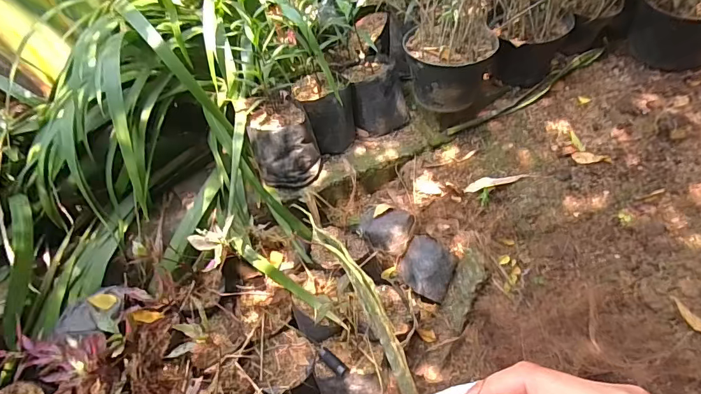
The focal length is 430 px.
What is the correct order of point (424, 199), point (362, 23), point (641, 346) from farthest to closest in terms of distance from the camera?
point (362, 23) > point (424, 199) > point (641, 346)

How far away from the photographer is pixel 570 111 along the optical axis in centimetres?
94.4

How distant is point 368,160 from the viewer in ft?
3.054

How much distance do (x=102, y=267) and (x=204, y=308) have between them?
0.644 ft

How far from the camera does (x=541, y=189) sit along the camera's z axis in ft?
2.727

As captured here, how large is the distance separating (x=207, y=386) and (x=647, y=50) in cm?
117.2

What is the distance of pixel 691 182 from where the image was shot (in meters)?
0.770

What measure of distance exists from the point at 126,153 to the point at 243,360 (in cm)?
40.0

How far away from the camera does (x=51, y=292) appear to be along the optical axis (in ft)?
2.527

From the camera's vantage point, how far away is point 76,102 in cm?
70.4

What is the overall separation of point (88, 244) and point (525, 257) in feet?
2.642

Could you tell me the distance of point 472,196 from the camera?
2.854 feet

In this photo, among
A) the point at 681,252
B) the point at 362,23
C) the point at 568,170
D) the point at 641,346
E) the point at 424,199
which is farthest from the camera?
the point at 362,23

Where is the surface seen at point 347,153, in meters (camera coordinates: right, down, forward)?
(-0.006, -0.094, 0.945)

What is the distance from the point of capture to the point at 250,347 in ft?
2.529

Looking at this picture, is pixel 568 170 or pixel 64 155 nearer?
pixel 64 155

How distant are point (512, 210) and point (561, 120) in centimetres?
25.4

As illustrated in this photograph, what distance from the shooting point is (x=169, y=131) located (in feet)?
3.137

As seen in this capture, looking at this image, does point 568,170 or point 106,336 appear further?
point 568,170

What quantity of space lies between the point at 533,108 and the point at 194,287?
0.794 metres

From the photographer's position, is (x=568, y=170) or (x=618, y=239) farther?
(x=568, y=170)

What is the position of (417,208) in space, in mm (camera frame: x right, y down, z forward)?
(141, 25, 922)

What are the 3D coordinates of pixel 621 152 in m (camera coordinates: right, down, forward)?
(0.535, -0.087, 0.856)
